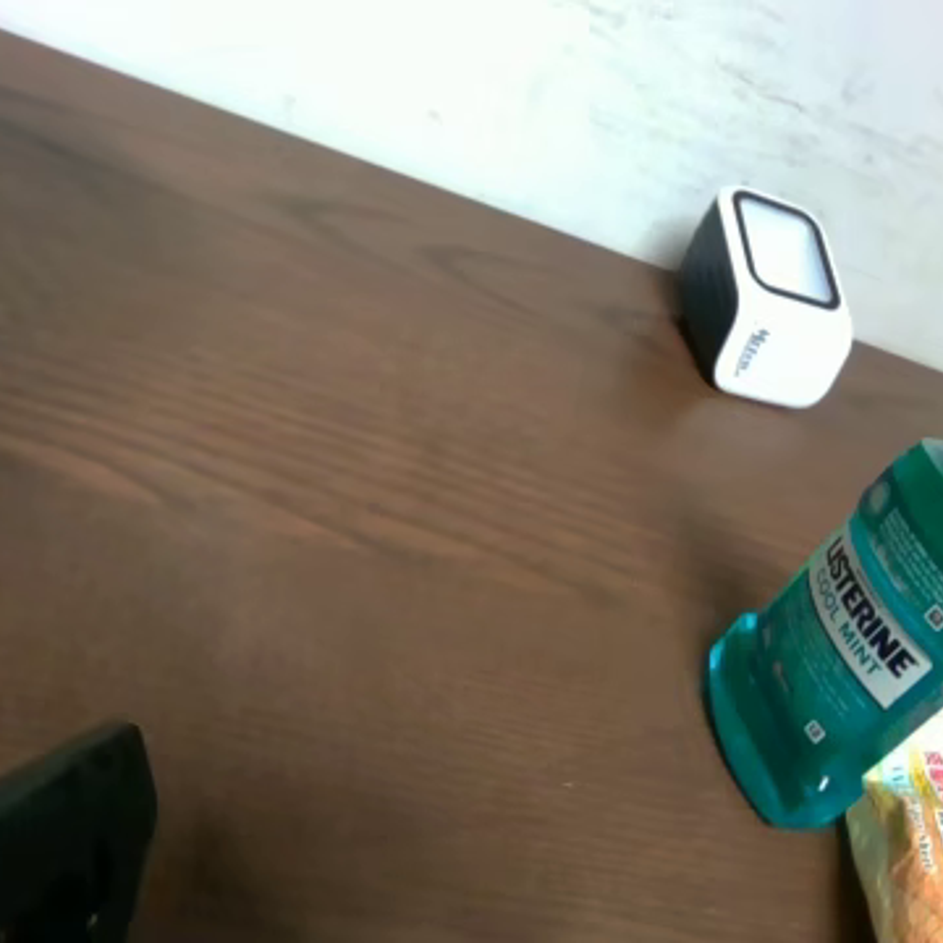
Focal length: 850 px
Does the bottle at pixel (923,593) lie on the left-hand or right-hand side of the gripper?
right
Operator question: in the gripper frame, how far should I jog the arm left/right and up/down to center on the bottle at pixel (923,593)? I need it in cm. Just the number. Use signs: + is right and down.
11, 7
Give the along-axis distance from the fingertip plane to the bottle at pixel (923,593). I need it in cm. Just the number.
13
